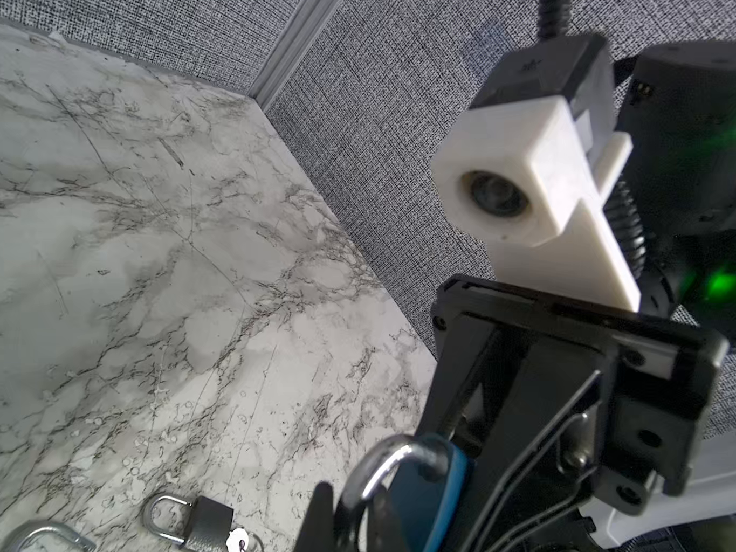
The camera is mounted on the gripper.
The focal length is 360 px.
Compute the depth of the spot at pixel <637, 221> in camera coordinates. 0.128 metres or so.
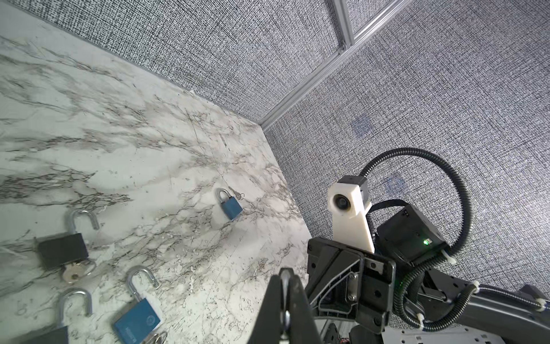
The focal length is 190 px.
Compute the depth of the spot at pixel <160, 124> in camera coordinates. 0.414 metres or so.
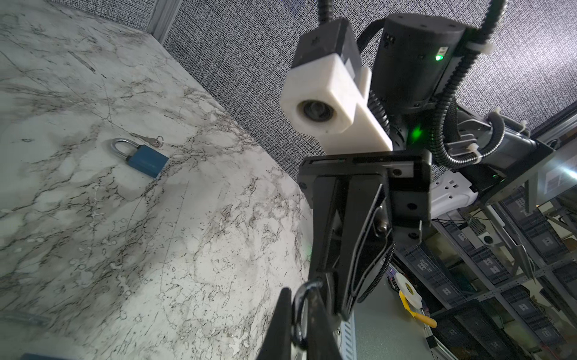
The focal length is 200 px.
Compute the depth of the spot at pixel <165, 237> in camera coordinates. 0.267 metres or so.
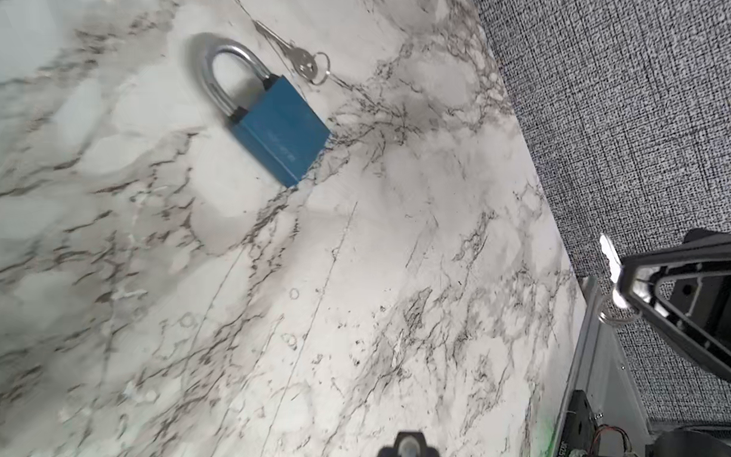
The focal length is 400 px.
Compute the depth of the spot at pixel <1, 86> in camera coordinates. 0.153 metres or so.
